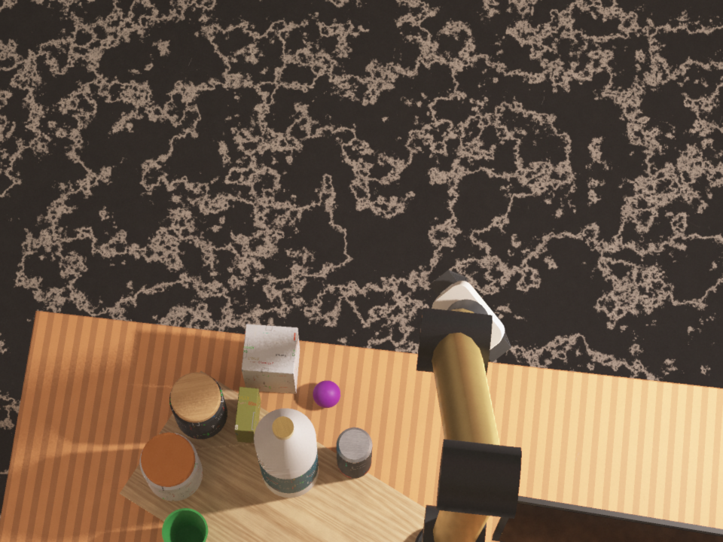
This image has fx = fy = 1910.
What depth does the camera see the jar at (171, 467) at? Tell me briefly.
Roughly 2.81 m from the viewpoint.

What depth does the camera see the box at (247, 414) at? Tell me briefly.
Roughly 2.86 m from the viewpoint.

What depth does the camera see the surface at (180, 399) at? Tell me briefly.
Roughly 2.83 m from the viewpoint.

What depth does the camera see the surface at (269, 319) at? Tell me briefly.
Roughly 3.93 m from the viewpoint.

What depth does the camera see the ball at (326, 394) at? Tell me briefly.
Roughly 2.92 m from the viewpoint.

